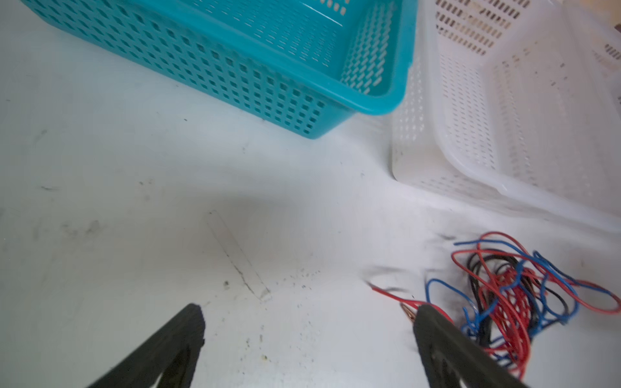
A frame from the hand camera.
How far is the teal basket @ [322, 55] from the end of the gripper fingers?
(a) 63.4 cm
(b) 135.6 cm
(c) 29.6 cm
c
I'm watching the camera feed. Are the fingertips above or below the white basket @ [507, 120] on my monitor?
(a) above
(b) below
b
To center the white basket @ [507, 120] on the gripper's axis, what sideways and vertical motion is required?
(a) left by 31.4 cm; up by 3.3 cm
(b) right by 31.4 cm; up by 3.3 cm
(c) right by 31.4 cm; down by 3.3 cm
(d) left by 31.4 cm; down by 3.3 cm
b
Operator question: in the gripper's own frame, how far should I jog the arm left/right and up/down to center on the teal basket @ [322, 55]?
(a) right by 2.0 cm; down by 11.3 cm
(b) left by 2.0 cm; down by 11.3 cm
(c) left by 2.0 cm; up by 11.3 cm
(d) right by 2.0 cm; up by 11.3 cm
d
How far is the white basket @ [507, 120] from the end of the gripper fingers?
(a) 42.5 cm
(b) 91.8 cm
a
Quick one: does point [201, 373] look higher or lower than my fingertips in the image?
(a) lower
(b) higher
a
